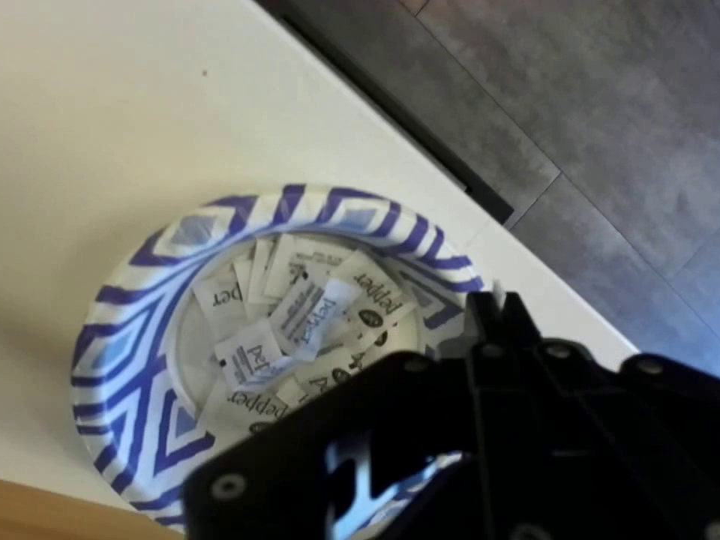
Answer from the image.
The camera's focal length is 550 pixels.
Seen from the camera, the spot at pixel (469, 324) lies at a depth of 0.152 meters.
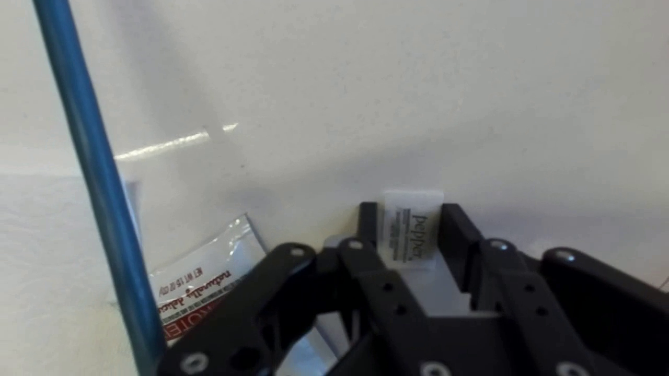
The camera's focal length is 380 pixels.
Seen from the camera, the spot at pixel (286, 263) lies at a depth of 0.114 meters.
